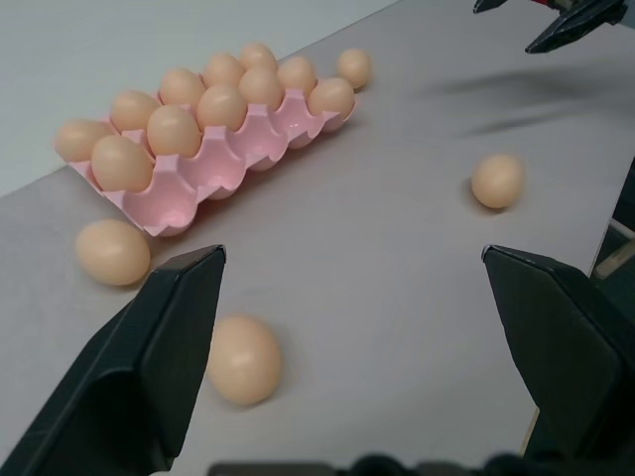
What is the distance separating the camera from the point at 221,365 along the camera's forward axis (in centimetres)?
18.6

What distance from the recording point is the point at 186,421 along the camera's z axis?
0.076 metres

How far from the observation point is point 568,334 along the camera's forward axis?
0.230ft

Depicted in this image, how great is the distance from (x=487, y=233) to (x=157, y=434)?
0.276 m

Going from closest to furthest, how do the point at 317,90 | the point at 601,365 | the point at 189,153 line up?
the point at 601,365
the point at 189,153
the point at 317,90

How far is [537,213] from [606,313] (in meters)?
0.273

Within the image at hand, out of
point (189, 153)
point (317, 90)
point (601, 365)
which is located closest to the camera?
point (601, 365)

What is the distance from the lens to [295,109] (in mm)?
332

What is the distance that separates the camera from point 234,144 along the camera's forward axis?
295 millimetres

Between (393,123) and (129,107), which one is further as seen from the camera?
(393,123)

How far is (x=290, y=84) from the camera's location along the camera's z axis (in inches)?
13.82

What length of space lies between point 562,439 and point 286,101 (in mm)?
307

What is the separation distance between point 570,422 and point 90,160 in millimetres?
299

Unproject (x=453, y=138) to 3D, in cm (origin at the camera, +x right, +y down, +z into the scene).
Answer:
(12.8, -9.6, 36.7)

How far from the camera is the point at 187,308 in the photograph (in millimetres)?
75

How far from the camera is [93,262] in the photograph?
0.741 ft

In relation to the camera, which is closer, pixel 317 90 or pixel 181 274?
pixel 181 274

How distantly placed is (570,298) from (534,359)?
0.018 meters

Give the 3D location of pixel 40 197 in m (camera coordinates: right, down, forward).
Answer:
(-0.219, -0.033, 0.305)

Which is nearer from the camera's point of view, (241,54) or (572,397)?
(572,397)

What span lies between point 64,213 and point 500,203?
329 millimetres

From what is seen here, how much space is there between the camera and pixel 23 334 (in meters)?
0.228

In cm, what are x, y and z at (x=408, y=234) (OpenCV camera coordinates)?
(6.6, -0.4, 28.8)
